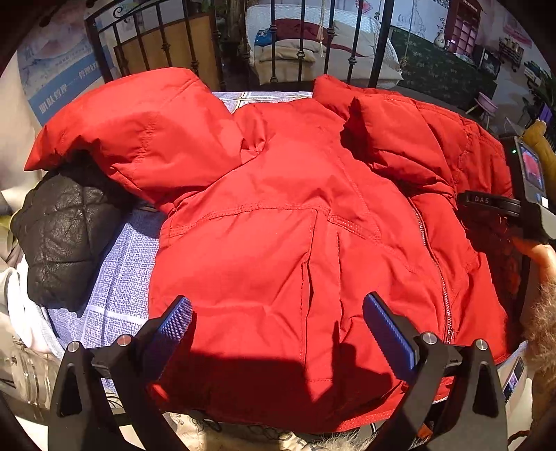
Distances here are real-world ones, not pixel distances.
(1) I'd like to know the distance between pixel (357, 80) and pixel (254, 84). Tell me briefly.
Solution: Roughly 67.4 cm.
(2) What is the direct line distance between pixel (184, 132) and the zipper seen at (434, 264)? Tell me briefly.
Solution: Looks like 28.5 cm.
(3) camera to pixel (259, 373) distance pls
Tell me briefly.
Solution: I'd estimate 11.6 cm.
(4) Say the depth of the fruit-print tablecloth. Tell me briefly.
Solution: The camera can't see the fruit-print tablecloth from here.
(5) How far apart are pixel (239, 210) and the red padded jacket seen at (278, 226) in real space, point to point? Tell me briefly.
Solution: Straight line: 3.6 cm.
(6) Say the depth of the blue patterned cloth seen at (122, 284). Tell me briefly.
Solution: Approximately 19.7 cm.
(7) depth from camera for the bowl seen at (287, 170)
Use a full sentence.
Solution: I can't answer that: there isn't a bowl in the photo.
